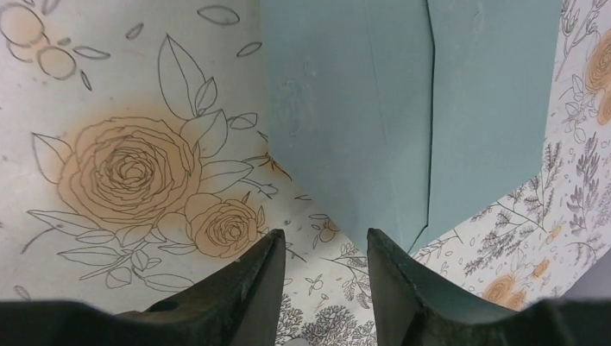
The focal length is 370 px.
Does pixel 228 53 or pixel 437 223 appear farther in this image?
pixel 437 223

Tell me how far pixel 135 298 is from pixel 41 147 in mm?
66

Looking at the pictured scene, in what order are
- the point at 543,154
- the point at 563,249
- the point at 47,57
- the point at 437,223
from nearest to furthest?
the point at 47,57
the point at 437,223
the point at 543,154
the point at 563,249

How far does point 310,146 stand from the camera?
5.91 inches

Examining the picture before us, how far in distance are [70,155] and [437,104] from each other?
0.145m

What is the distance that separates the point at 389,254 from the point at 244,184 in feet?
0.208

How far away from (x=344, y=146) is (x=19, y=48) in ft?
0.355

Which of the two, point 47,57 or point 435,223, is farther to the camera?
point 435,223

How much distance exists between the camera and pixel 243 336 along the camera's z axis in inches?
3.13

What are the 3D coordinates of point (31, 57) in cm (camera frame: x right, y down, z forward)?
(-7.1, -3.0, 10.2)

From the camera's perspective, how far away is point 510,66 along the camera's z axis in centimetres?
18.1

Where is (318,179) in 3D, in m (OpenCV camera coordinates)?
(0.006, 0.003, 0.159)

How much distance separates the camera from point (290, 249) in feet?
0.555

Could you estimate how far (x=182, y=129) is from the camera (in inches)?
4.97

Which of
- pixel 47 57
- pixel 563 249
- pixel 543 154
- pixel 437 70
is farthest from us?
pixel 563 249

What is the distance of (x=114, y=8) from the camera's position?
0.344 ft

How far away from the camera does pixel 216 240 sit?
0.150 m

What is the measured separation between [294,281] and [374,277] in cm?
6.4

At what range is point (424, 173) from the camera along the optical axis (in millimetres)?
185

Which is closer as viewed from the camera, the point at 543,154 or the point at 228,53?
the point at 228,53

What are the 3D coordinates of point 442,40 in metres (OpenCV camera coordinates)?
(0.058, -0.056, 0.156)

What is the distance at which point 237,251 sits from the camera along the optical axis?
0.513 ft

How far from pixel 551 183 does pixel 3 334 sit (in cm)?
29.4
